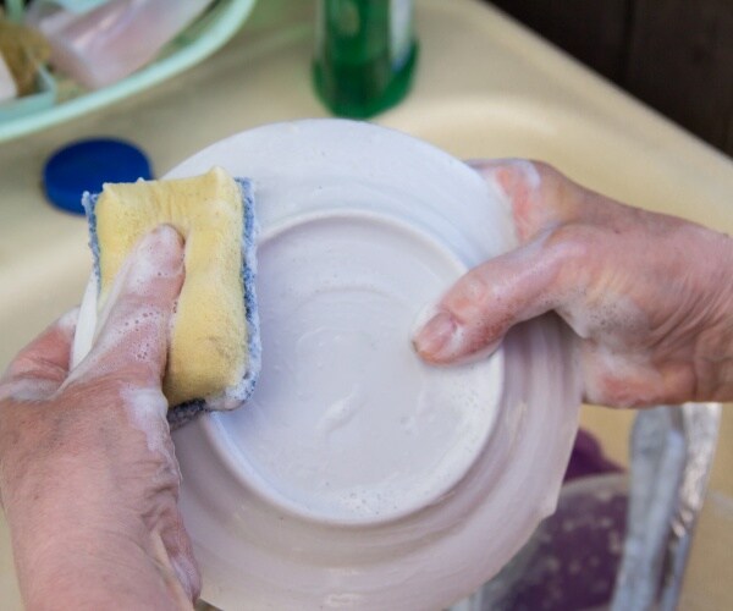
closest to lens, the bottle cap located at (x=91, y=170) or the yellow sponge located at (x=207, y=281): yellow sponge
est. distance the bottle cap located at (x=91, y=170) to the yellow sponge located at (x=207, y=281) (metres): 0.262
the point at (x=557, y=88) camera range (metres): 0.892
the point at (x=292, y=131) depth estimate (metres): 0.643
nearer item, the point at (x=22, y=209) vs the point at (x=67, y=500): point at (x=67, y=500)
